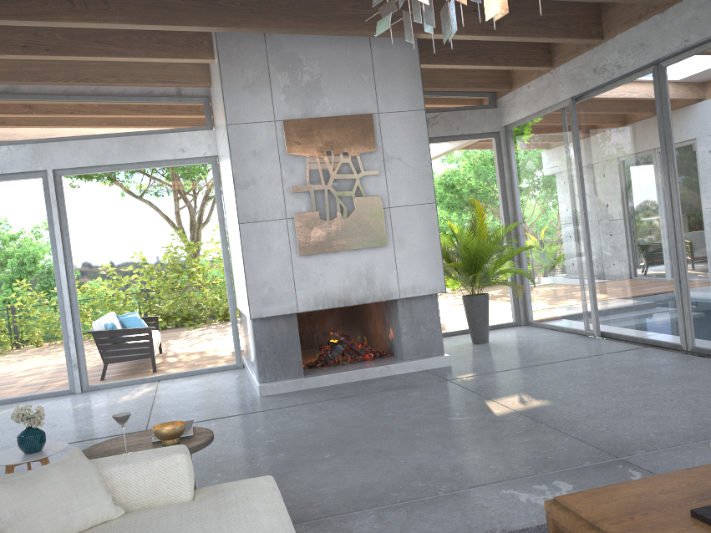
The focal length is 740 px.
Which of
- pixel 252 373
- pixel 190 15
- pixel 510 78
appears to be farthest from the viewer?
pixel 510 78

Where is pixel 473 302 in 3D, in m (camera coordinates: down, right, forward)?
(0.44, 1.42, 8.90)

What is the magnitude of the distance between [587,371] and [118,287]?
5.58 metres

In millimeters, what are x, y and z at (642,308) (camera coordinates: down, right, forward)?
(438, 2975, 7641)

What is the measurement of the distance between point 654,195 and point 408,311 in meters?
2.70

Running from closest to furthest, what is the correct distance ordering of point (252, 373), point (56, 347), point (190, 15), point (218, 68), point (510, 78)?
1. point (190, 15)
2. point (218, 68)
3. point (252, 373)
4. point (56, 347)
5. point (510, 78)

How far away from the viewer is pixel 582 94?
8.15 m

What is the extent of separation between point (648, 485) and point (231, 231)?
6.30 metres

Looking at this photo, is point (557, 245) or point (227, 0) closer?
point (227, 0)

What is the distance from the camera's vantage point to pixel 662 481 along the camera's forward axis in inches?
110

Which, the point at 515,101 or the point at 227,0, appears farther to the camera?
the point at 515,101

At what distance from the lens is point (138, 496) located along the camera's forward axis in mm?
3401

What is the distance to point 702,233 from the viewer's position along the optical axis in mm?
6601

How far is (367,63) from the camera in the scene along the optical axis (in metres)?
7.53

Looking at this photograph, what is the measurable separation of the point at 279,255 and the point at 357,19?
7.74 ft

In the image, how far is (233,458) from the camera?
5178 mm

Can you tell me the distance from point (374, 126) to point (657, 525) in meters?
5.67

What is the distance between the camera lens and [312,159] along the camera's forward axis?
7380mm

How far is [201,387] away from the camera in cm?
827

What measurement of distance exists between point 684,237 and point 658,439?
300 cm

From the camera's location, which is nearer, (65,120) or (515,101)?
(65,120)

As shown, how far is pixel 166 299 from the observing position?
30.2 feet

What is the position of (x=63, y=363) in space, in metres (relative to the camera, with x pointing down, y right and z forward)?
(1.17, -3.49, 8.94)
